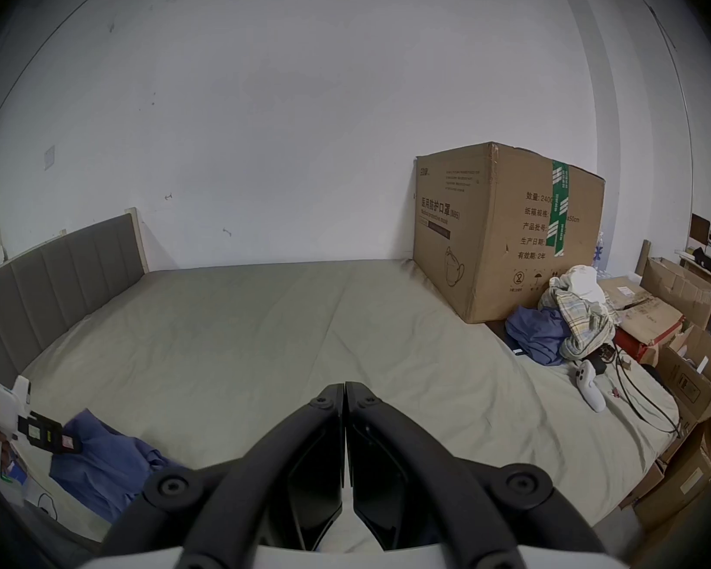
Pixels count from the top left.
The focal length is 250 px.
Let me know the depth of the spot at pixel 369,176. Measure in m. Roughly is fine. It's roughly 1.06 meters from the lens.
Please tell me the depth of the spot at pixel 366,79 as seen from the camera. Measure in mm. The spot at pixel 366,79 sits about 864 millimeters away.
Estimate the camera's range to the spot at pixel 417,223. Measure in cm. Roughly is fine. Roughly 111 centimeters.
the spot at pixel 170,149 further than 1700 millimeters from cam No.
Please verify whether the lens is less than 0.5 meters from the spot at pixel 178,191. No.
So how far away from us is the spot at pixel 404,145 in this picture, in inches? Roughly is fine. 40 inches, roughly.
